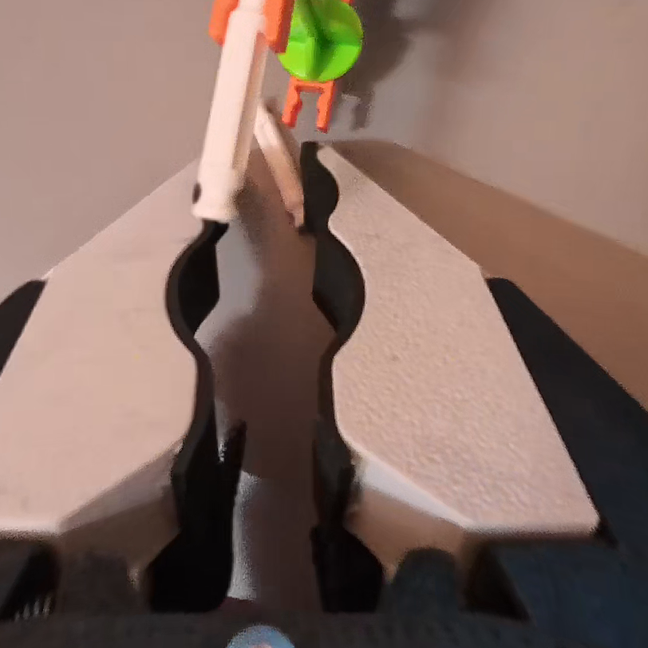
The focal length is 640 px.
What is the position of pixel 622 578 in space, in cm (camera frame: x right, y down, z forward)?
(2.7, 2.2, 6.6)

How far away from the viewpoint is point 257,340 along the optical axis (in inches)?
5.94

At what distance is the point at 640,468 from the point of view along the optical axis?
0.245 ft

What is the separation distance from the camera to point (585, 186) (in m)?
0.14

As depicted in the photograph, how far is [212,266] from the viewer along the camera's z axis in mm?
105

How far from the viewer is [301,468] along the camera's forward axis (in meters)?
0.15

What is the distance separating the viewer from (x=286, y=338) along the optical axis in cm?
15.0

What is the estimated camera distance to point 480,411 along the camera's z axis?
0.08 m

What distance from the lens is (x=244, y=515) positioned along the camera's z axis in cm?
15.0

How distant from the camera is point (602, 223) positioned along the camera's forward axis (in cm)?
14.3
